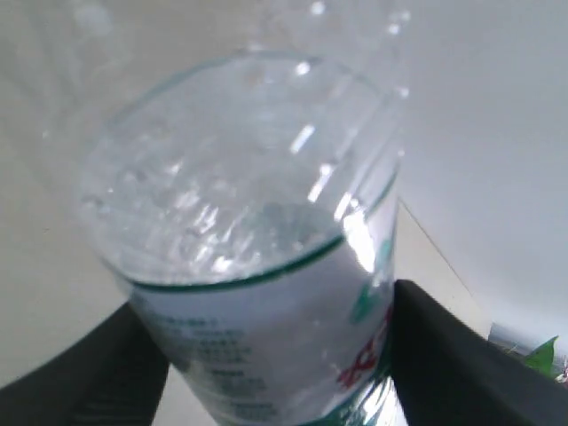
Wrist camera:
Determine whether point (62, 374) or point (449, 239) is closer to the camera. Point (62, 374)
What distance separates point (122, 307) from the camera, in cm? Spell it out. Ten centimetres
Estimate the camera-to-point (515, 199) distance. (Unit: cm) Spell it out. Fifty-three centimetres
